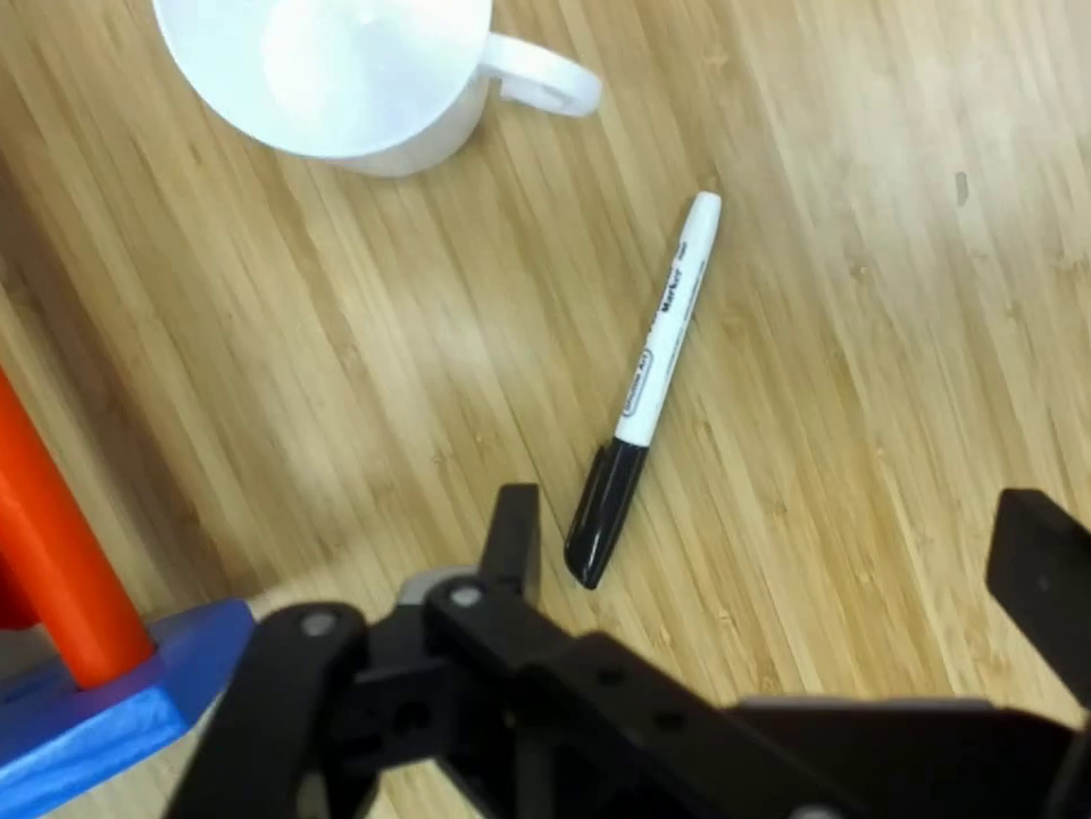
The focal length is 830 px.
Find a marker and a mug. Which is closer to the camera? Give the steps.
Marker: at (644, 388), depth ≈ 27.7 cm
Mug: at (343, 73), depth ≈ 18.6 cm
Depths: 18.6 < 27.7
Closer: mug
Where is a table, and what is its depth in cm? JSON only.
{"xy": [912, 342], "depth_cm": 29.5}
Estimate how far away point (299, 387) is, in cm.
27.4
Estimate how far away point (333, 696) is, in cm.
9.6
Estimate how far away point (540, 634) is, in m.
0.104
